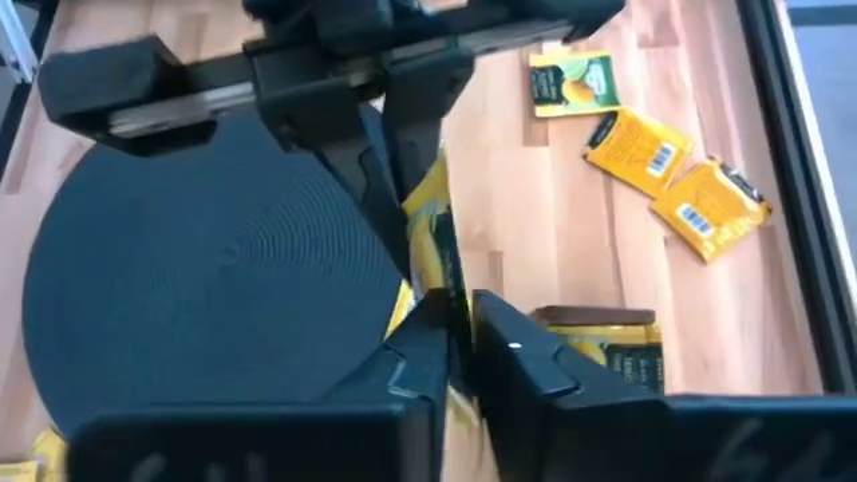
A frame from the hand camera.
Would a hand coming straight in from the left edge of the frame pass the yellow tea sachet at (713,206)'s horizontal position before reaching the packet at (572,79)'s?
Answer:
No
Which direction, right or left as seen by the camera, moves the yellow tea sachet at (713,206) horizontally farther from the packet at (572,79)?
Answer:
Right
If y counts upward from the bottom of the image, does min(y of the packet at (572,79), y of the yellow tea sachet at (713,206)) equal the y of the packet at (572,79)?
Answer:
No
When a scanner sweeps this picture from top to bottom, does it reach the yellow tea sachet at (713,206) later than the packet at (572,79)?
Answer:
Yes
